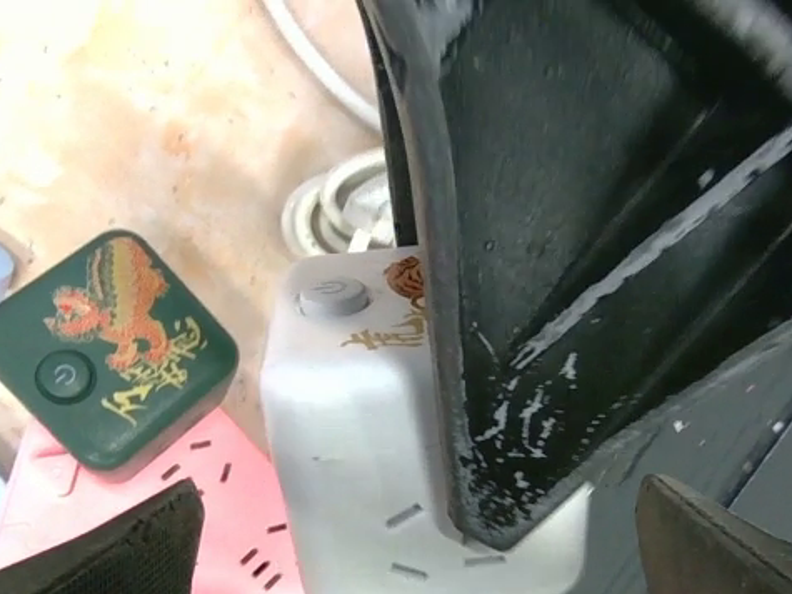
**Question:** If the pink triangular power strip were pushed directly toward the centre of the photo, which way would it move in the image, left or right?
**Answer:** right

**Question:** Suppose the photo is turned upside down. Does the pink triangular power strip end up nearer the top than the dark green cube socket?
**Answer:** yes

